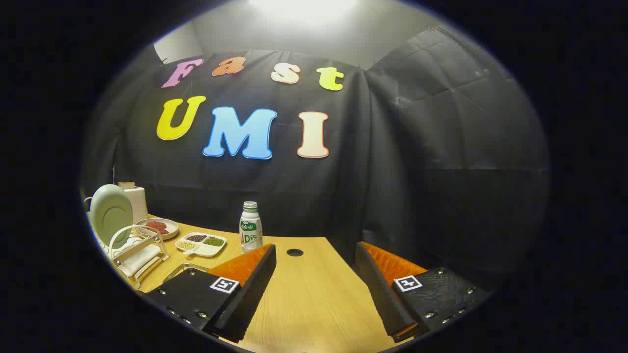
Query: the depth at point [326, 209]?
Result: 83.1 cm
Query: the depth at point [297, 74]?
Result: 81.6 cm
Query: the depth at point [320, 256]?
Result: 43.5 cm
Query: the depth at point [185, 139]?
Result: 58.3 cm
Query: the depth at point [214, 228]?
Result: 63.2 cm
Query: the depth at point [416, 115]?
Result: 55.7 cm
